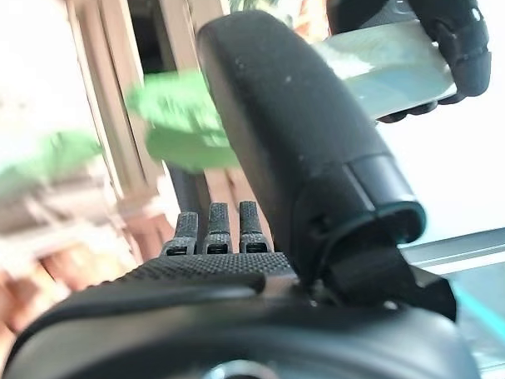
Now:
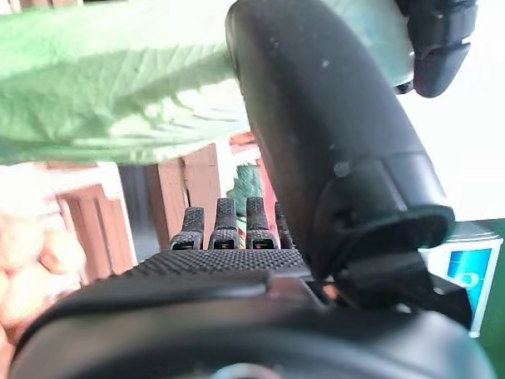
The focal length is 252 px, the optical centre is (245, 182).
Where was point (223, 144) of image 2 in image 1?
hidden
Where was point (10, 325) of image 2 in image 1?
hidden
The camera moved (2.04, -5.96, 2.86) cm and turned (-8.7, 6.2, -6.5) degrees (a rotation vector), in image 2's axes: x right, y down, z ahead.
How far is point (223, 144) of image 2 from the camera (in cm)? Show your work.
In image 1: hidden, so can't triangulate
Depth ≈ 34.9 cm
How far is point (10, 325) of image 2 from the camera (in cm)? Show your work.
In image 1: hidden, so can't triangulate
Depth ≈ 33.6 cm
